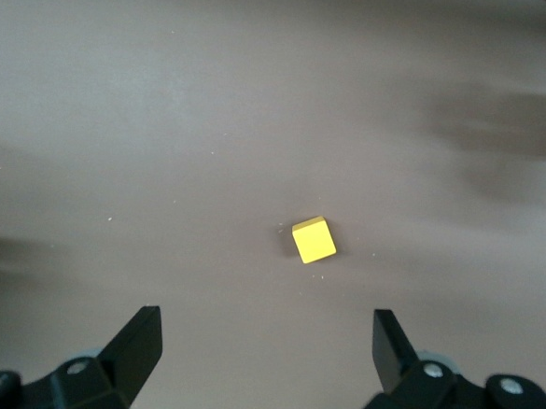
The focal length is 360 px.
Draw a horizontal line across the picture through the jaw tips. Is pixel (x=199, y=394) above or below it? Below.
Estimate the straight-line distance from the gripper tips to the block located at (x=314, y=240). About 34.6cm.
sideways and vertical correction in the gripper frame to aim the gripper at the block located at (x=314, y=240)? Right 4.1cm and down 5.6cm.
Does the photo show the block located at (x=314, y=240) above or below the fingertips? Above.
